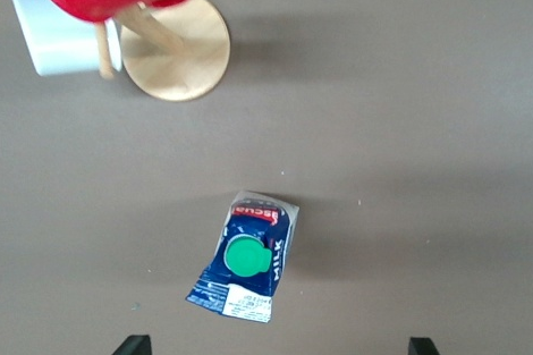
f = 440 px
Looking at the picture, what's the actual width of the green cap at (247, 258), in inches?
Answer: 1.3 in
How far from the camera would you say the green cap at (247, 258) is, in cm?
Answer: 34.6 cm
